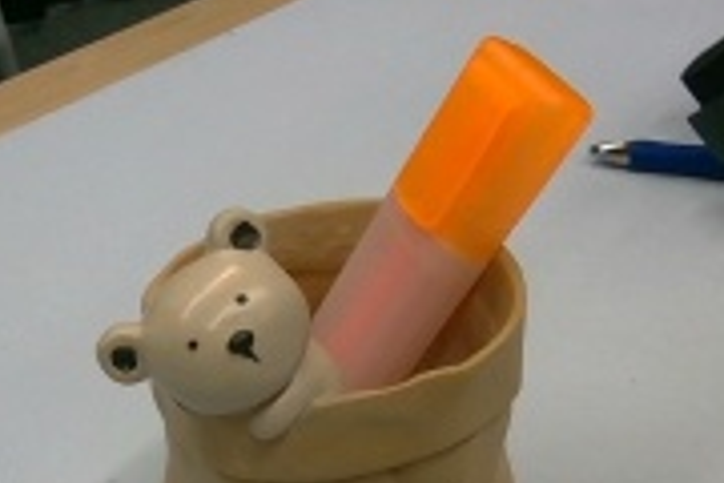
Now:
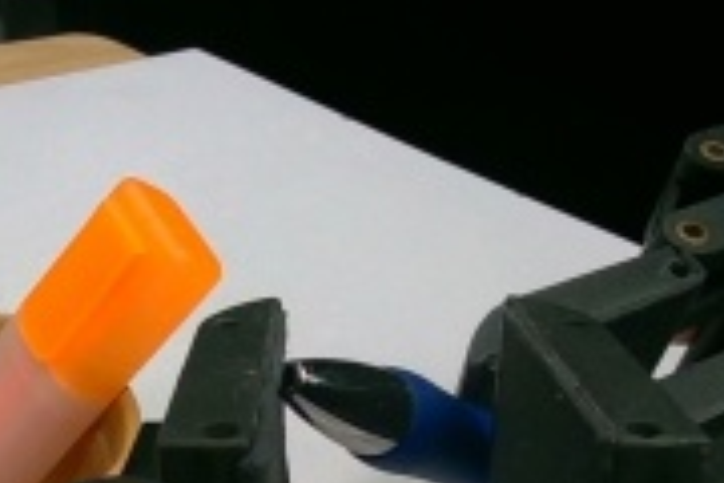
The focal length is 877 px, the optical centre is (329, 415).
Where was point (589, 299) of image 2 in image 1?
moved
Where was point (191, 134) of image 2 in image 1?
[455, 18]
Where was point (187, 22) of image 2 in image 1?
out of view
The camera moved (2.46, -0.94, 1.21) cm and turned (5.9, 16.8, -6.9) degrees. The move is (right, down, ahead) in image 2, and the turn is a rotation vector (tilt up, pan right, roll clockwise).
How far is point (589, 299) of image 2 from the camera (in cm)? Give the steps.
Same point in image 1: it moved, so can't triangulate
Depth ≈ 13.5 cm
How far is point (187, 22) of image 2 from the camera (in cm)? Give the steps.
Same point in image 1: out of view, so can't triangulate
Depth ≈ 119.9 cm
